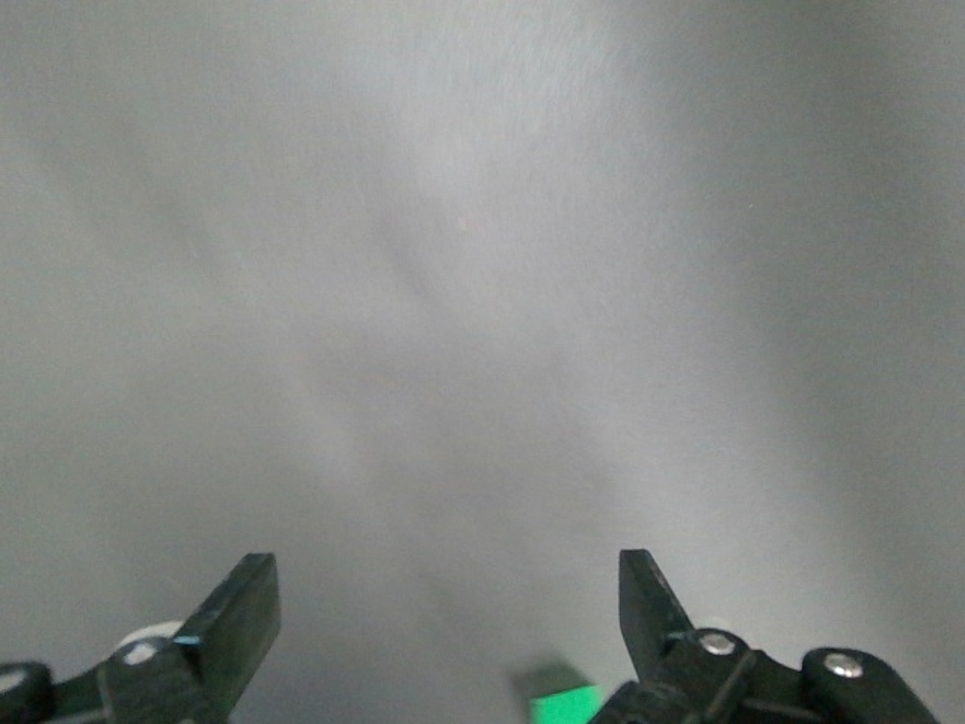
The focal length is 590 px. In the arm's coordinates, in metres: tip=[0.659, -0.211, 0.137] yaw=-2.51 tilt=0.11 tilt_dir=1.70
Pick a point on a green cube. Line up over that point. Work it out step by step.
Green cube: at (566, 703)
Where the gripper would land: (481, 441)
Offset right in the image ≈ 0.044 m
Offset up in the image ≈ -0.153 m
Image right, in the arm's axes = (cos(yaw), sin(yaw)) = (cos(-2.51), sin(-2.51)) = (-0.807, -0.590)
Image up, in the arm's axes = (-sin(yaw), cos(yaw)) = (0.590, -0.807)
Move = offset right × image right + offset up × image up = 0.044 × (-0.807, -0.590) + (-0.153) × (0.590, -0.807) = (-0.126, 0.098) m
Goal = tip + move = (0.659, -0.211) + (-0.126, 0.098) = (0.533, -0.113) m
Length of the move = √((-0.126)² + 0.098²) = 0.160 m
Lined up before moving (within 0.02 m)? 0.160 ≥ 0.02, so no
